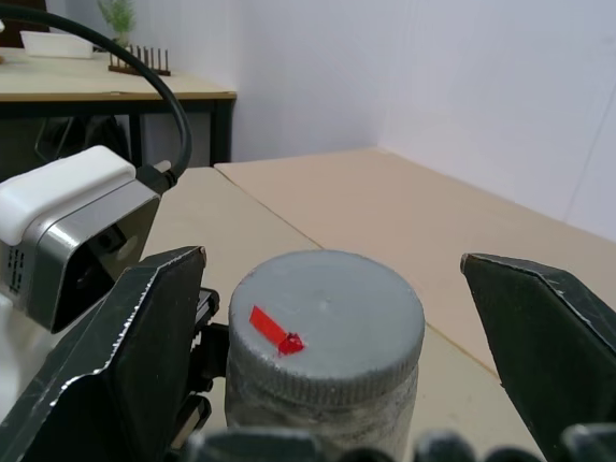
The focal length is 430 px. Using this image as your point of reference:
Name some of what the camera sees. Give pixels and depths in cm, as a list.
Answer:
- lid [324,333]: 9.1 cm

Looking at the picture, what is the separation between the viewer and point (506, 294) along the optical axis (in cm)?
8.6

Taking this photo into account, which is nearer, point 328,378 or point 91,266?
point 328,378

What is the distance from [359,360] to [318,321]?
1.2 centimetres

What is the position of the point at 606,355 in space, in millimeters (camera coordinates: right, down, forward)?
(43, 18, 62)

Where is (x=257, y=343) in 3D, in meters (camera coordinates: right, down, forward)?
(-0.010, 0.023, 0.087)

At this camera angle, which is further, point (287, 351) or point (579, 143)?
point (579, 143)

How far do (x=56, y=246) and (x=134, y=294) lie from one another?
0.055 meters

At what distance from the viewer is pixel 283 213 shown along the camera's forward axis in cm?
55.6

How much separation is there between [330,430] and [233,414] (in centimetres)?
2.7

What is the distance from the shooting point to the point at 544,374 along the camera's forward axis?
2.94 inches

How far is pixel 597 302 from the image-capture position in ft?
0.230

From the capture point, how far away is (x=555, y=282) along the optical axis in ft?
0.247

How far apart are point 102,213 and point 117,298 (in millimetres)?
61

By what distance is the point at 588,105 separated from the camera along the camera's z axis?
1.981ft

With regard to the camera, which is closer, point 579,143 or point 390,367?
point 390,367

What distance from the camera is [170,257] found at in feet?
0.299

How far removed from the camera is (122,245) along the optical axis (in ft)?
0.431
